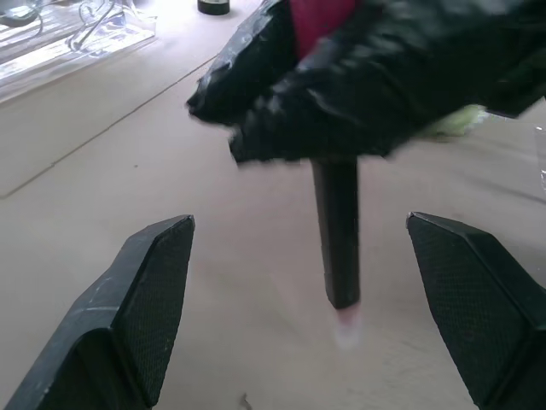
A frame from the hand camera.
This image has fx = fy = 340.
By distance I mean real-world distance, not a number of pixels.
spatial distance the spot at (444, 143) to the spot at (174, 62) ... 11.5 in.
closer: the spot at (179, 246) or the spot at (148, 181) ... The spot at (179, 246).
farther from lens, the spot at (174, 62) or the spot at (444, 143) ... The spot at (174, 62).
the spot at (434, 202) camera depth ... 9.9 in.
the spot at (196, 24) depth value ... 17.6 in.
